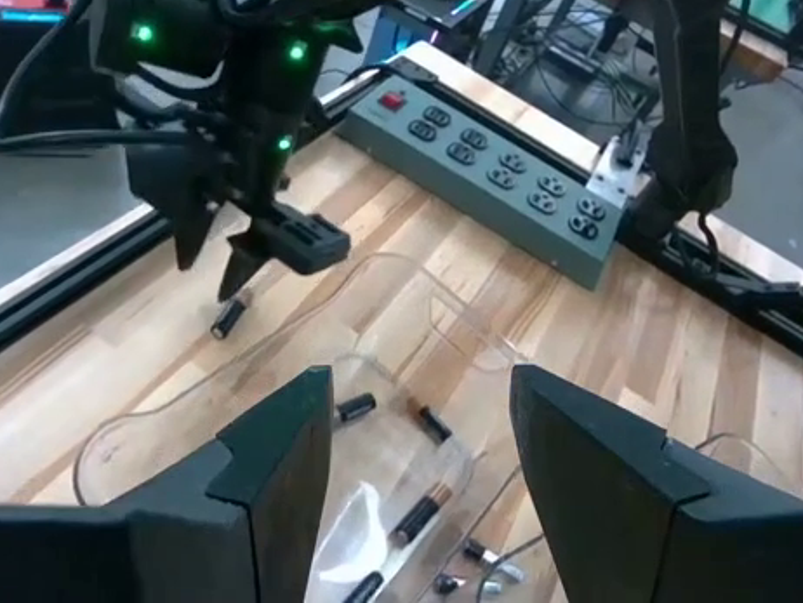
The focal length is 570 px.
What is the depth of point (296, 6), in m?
0.291
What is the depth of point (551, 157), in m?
0.714
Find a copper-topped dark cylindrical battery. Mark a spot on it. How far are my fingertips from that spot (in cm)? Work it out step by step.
Where the fingertips would meet: pixel (431, 393), depth ≈ 11.0 cm
Copper-topped dark cylindrical battery: pixel (428, 506), depth ≈ 40.6 cm
Forward = object depth - fingertip depth = 40.6 - 11.0 = 29.6 cm
Right of the fingertips ≈ 2.5 cm
Down from the fingertips ≈ 13.4 cm
Distance = sqrt(forward^2 + right^2 + down^2) = sqrt(29.6^2 + 2.5^2 + 13.4^2) = 32.6 cm
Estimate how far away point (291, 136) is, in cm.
36.2
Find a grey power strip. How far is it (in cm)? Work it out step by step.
Location: (527, 202)
Edge pixels: (360, 101), (609, 251)
Apparent size = sqrt((609 - 360)^2 + (251 - 101)^2) = 291 px
Physical size ≈ 31.5 cm
Depth = focal length * physical size / apparent size = 570 * 31.5 / 291 = 61.7 cm
